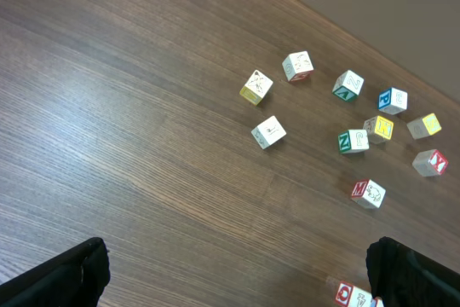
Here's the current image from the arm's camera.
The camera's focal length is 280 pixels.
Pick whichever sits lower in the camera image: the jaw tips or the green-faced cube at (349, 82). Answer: the jaw tips
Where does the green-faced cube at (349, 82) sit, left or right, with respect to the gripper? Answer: right
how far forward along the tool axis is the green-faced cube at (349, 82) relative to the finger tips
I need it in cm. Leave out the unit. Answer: 34.4
